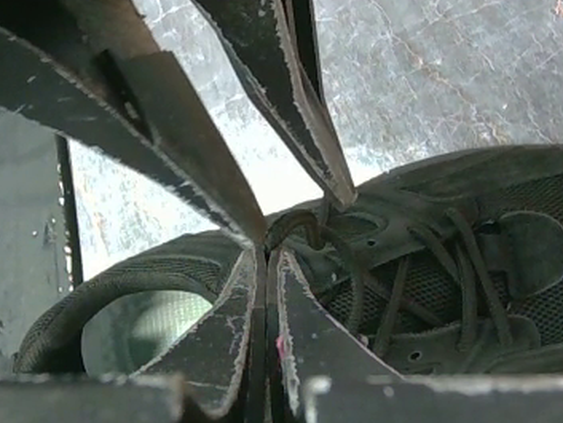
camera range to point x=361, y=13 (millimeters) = 328
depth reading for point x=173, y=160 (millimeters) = 143
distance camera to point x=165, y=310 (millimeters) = 283
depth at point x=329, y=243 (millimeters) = 222
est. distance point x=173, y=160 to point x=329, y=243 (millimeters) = 93
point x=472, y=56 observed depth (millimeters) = 301
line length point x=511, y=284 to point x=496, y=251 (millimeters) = 12
